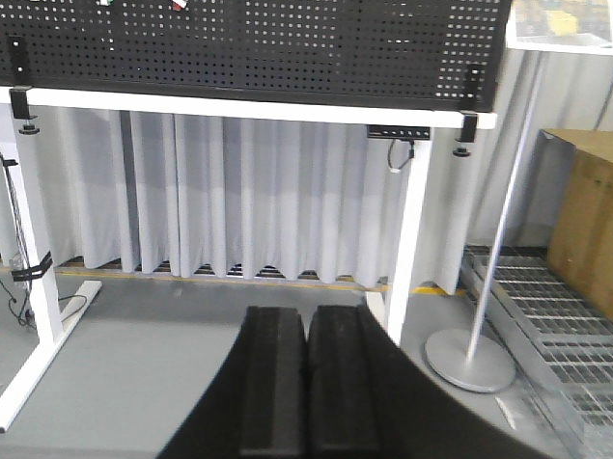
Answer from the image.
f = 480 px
The surface at (383,23) is at a depth of eighty-nine centimetres.
The range from the camera to the box seen at (582,220) is one hundred fifty-four centimetres.
The camera's distance to the surface at (485,348) comes out to one hundred fifty-five centimetres.
The distance between the lens and the surface at (334,104) is ninety-four centimetres.
